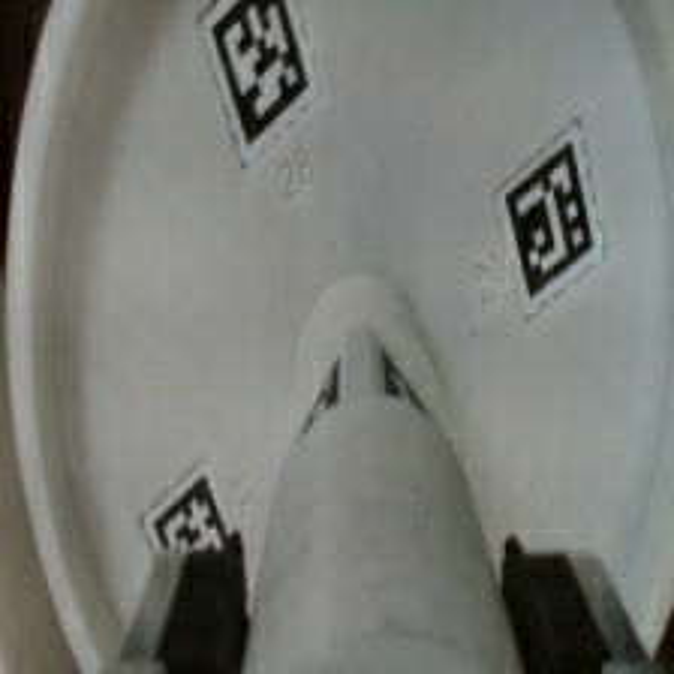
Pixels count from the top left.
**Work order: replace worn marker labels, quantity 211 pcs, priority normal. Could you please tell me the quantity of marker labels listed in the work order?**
211 pcs

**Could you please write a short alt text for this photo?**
A large round white surface with square coded markers, seen past a smooth white tapered object between two dark gripper fingers.

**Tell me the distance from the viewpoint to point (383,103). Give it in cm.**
About 13.6 cm.

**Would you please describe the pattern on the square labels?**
Blocky black-and-white code pattern

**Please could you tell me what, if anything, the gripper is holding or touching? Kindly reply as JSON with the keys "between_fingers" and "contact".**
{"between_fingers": "smooth white tapered object", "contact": "unclear"}

